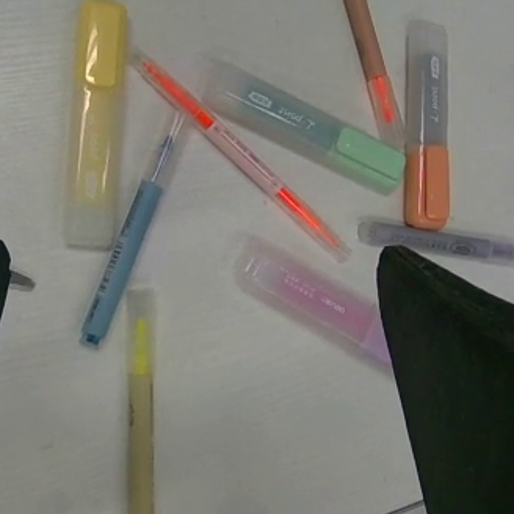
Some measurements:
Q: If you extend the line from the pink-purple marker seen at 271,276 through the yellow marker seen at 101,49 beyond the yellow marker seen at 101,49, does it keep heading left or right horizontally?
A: left
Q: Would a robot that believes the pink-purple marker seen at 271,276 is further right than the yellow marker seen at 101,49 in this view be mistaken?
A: no
